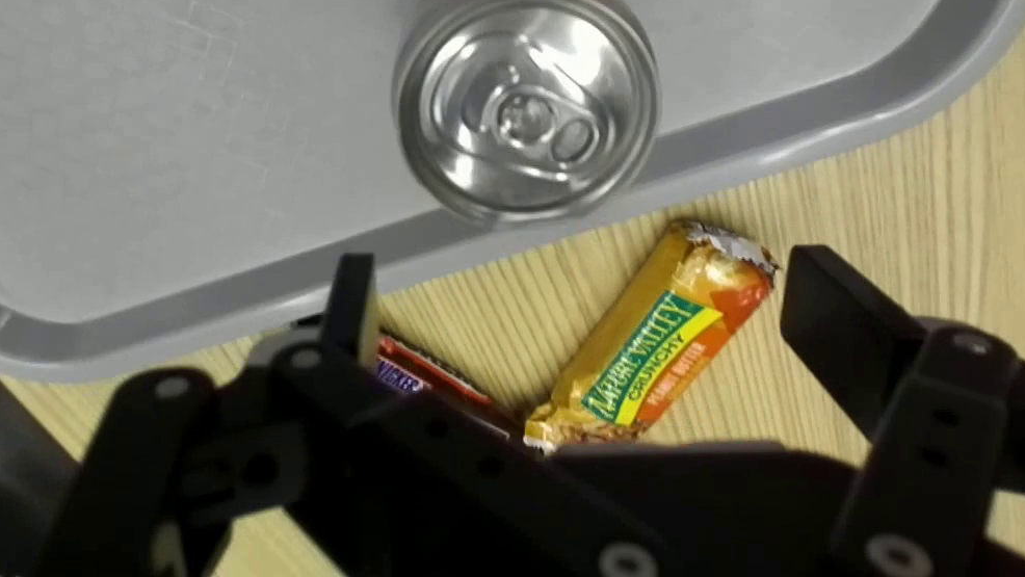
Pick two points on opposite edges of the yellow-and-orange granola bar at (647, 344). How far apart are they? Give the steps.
True size: about 4.2 cm
Endpoints: (605, 313), (694, 379)
Size in pixels = sqrt((694 - 605)^2 + (379 - 313)^2) = 111 px
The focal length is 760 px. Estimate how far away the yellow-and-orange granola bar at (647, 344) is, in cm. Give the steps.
Depth = focal length * true size / size in pixels = 760 * 4.2 / 111 = 28.8 cm
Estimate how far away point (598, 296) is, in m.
0.313
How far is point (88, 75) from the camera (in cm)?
26.1
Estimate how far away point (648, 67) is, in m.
0.152
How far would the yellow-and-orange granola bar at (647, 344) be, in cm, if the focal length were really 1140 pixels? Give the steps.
Depth = focal length * true size / size in pixels = 1140 * 4.2 / 111 = 43.1 cm
